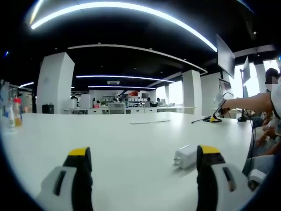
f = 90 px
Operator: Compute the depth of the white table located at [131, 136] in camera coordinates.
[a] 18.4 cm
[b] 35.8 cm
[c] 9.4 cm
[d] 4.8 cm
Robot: b
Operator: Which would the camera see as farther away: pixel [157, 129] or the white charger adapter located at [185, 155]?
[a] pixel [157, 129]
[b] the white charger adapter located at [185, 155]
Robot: a
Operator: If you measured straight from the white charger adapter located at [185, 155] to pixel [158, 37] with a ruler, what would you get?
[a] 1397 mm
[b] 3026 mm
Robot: b
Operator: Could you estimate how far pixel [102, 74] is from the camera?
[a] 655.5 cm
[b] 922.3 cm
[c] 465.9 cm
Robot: c
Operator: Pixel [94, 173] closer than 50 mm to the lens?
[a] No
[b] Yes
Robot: a
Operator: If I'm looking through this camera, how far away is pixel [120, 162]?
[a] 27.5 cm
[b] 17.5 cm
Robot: b
